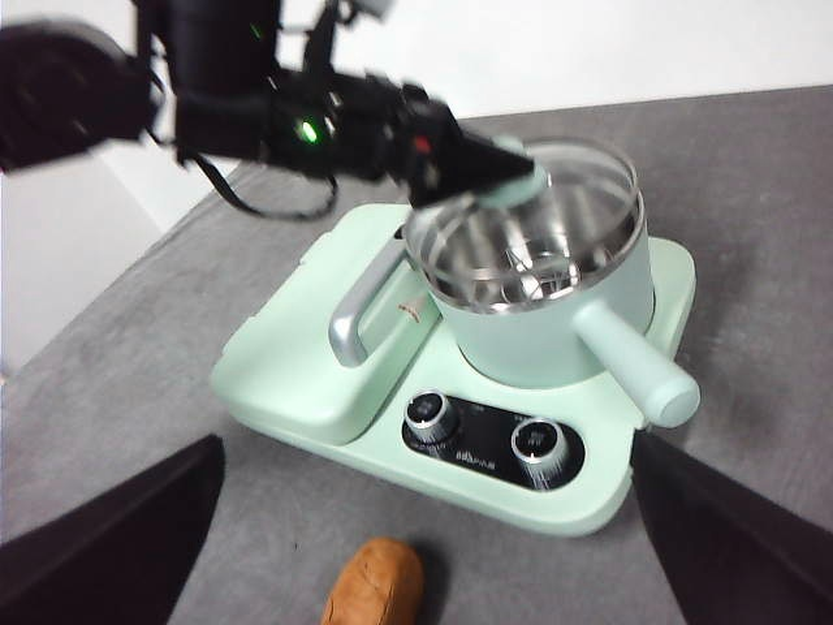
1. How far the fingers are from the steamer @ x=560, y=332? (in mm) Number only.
257
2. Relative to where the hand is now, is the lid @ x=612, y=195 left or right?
right
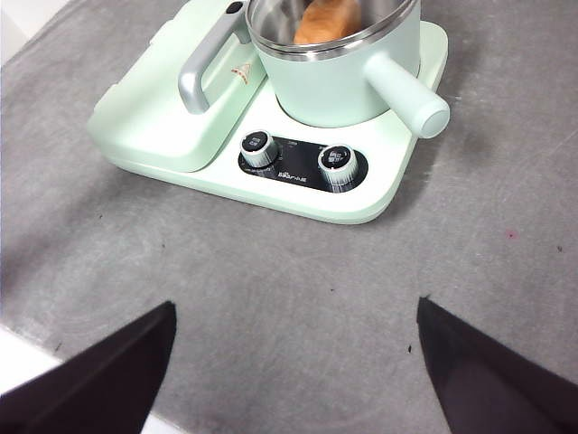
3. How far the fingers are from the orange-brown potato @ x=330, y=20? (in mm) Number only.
307
